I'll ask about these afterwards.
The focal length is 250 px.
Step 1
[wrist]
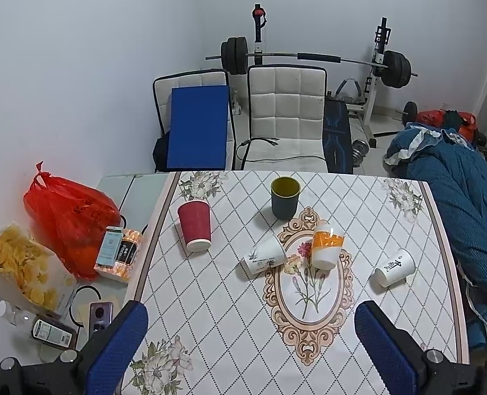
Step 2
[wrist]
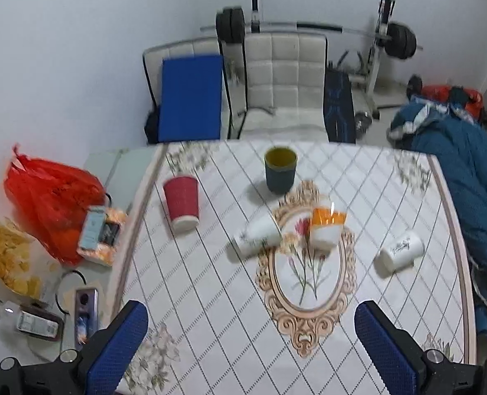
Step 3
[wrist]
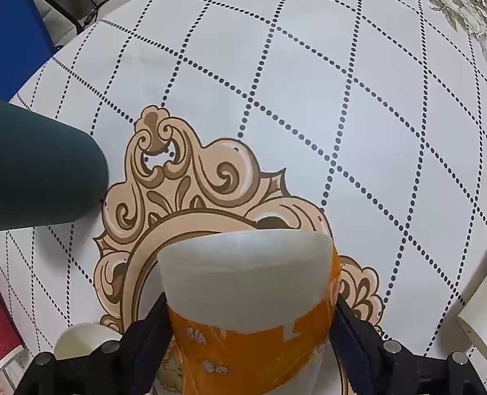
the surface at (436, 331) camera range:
5.2 inches.
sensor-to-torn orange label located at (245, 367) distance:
2.9 inches.
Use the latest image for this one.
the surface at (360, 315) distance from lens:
5.6 inches.
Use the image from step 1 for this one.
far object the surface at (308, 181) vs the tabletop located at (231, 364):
The surface at (308, 181).
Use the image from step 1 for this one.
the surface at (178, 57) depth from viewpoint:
57.2 inches.
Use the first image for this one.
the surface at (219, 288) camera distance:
22.2 inches.
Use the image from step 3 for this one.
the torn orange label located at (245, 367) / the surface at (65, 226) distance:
7.3 inches.
